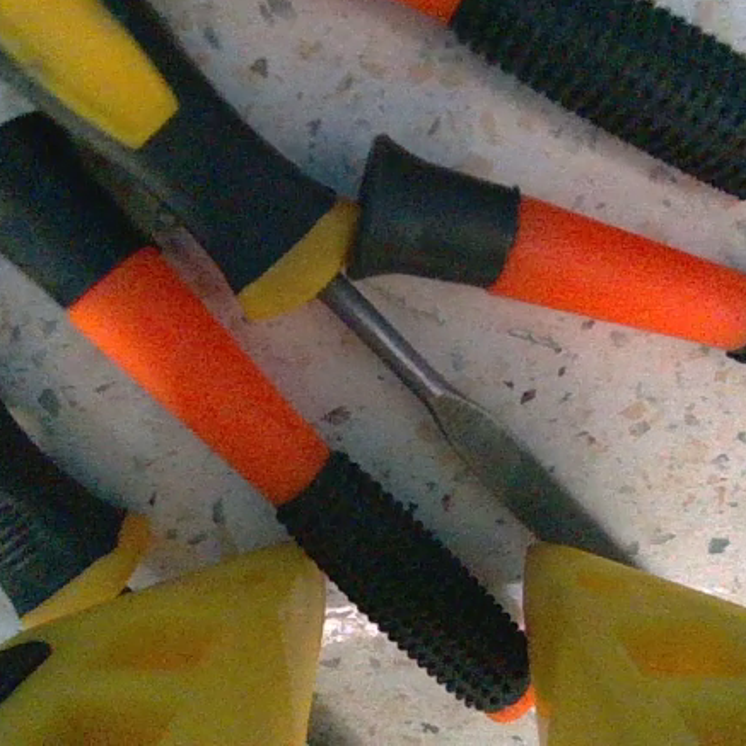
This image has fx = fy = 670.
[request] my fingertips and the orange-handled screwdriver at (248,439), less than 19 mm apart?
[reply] No
